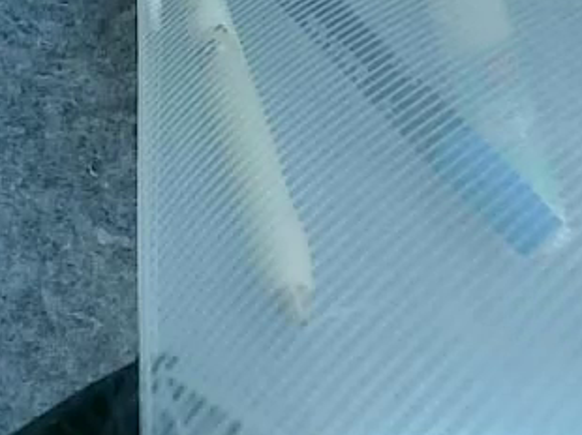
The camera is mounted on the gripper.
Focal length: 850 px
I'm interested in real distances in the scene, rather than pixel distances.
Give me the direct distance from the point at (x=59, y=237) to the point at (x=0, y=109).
4.4 centimetres
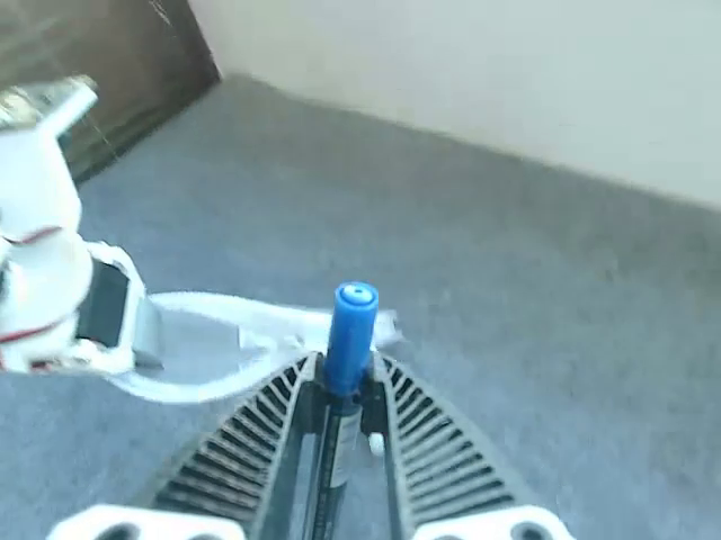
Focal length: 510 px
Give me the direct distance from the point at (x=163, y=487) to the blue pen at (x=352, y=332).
5.0 centimetres
